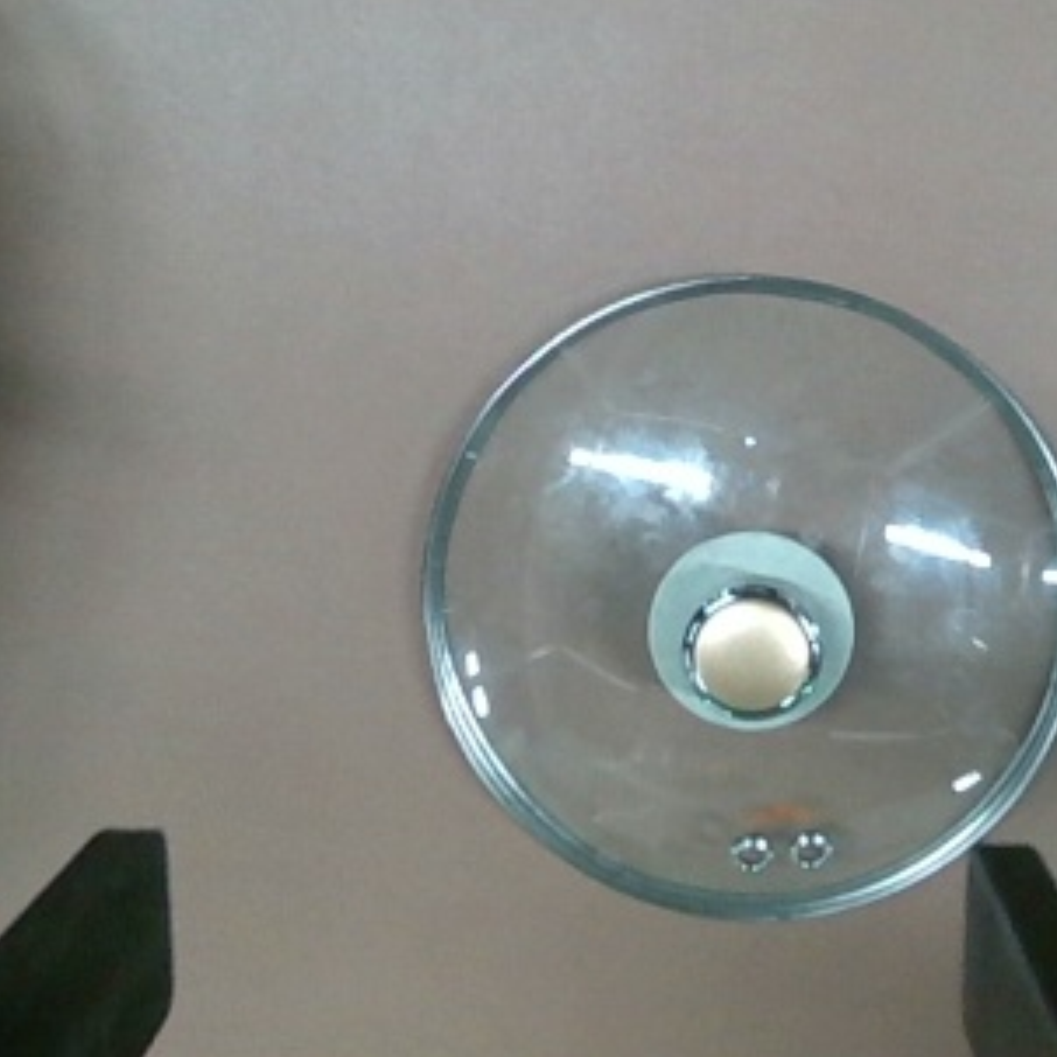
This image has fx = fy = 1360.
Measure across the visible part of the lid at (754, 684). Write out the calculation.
Physical size ≈ 23.8 cm
Edges: (754, 278), (754, 915)
Size in pixels = 915 − 278 = 637 px
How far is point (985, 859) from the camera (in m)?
0.14
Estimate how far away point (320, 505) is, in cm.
50.7
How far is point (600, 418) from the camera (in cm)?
49.5
